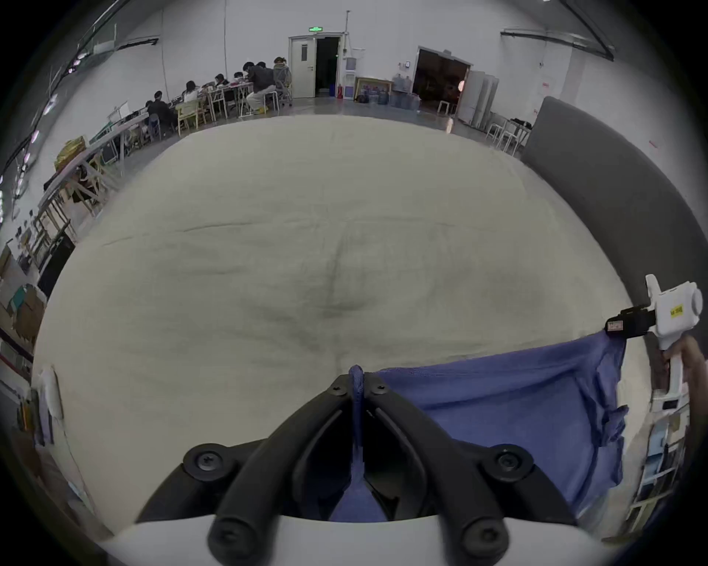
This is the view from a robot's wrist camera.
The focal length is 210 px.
depth from camera for the surface at (433, 217)
1: 35.1 cm
2: 21.0 cm
=> 1
What is the true 3D distance from the surface at (500, 154) to the surface at (459, 297)?
1: 55.8 cm
2: 114.3 cm
3: 27.3 cm
=> 2
Which is nearest the camera out of the surface at (308, 126) and the surface at (500, 154)?
1: the surface at (500, 154)
2: the surface at (308, 126)
=> 2
Need depth of the surface at (326, 367) from the camera.
1: 30.7 cm
2: 12.3 cm
3: 7.8 cm
4: 19.5 cm
=> 4
distance camera the surface at (456, 160)
1: 30.7 cm
2: 57.2 cm
=> 2
